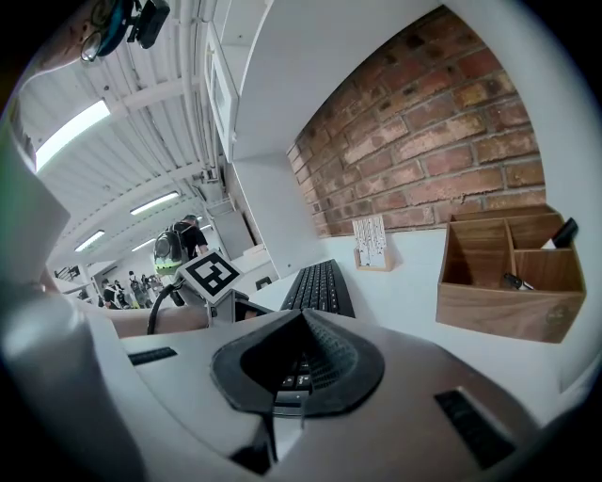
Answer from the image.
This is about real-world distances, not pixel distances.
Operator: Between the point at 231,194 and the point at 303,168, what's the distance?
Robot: 2885 mm
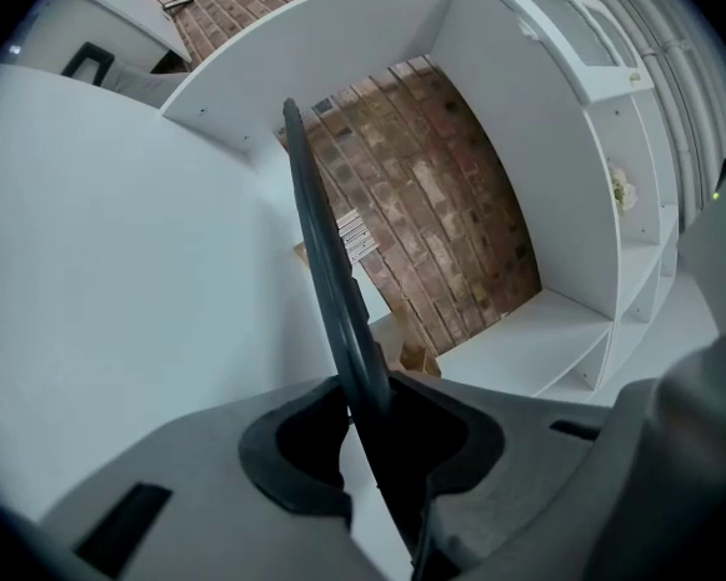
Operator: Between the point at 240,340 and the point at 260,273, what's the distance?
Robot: 104 mm
